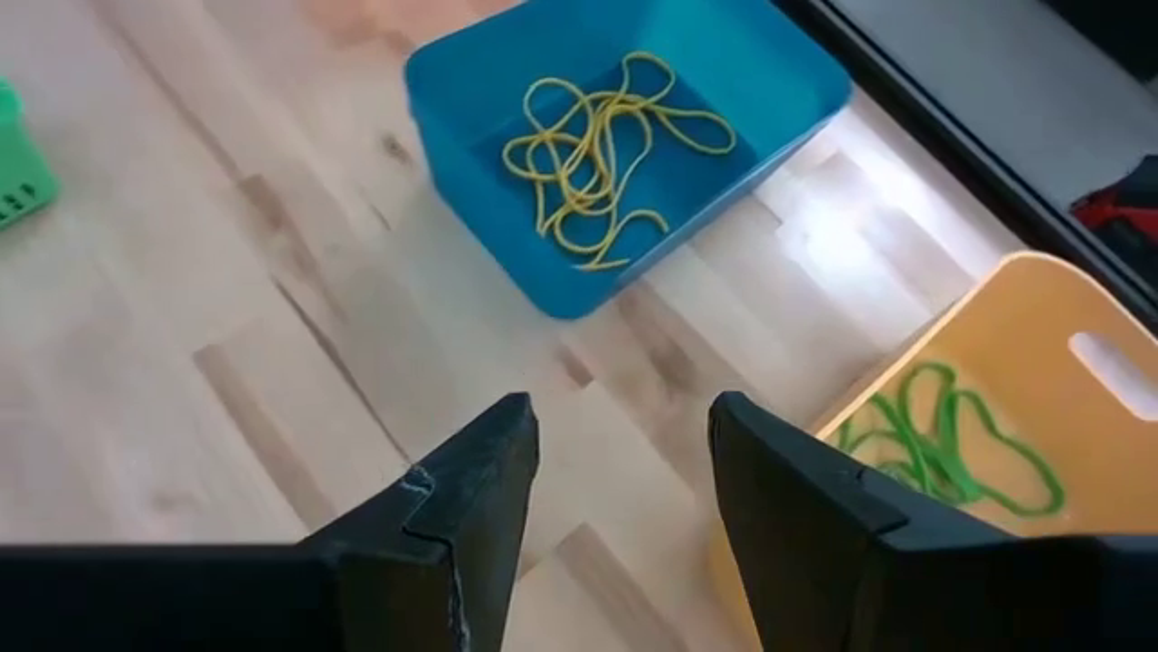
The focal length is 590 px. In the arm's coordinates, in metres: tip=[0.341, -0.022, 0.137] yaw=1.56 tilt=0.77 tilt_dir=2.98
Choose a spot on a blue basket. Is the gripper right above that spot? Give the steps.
Blue basket: pixel (757, 75)
Going straight down, the gripper lands at: (550, 503)
Gap right in the picture: about 0.104 m
Gap up in the picture: about 0.220 m
Picture right, in the arm's axes = (cos(yaw), sin(yaw)) = (cos(1.56), sin(1.56)) = (0.011, 1.000)
Picture up, in the arm's axes = (-sin(yaw), cos(yaw)) = (-1.000, 0.011)
Move = gap right * picture right + gap up * picture up = 0.104 * (0.011, 1.000) + 0.220 * (-1.000, 0.011) = (-0.219, 0.106) m
Target = tip + move = (0.341, -0.022) + (-0.219, 0.106) = (0.122, 0.084) m
Length of the move = sqrt((-0.219)^2 + 0.106^2) = 0.243 m
Lined up (within 0.02 m)? 0.243 >= 0.02, so no
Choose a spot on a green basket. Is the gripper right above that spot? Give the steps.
Green basket: pixel (29, 187)
Going straight down, the gripper lands at: (550, 503)
Gap right in the picture: about -0.219 m
Gap up in the picture: about 0.116 m
Picture right, in the arm's axes = (cos(yaw), sin(yaw)) = (cos(1.56), sin(1.56)) = (0.011, 1.000)
Picture up, in the arm's axes = (-sin(yaw), cos(yaw)) = (-1.000, 0.011)
Move = gap right * picture right + gap up * picture up = -0.219 * (0.011, 1.000) + 0.116 * (-1.000, 0.011) = (-0.118, -0.218) m
Target = tip + move = (0.341, -0.022) + (-0.118, -0.218) = (0.223, -0.240) m
Length of the move = sqrt((-0.118)^2 + (-0.218)^2) = 0.248 m
Lined up (within 0.02 m)? 0.248 >= 0.02, so no
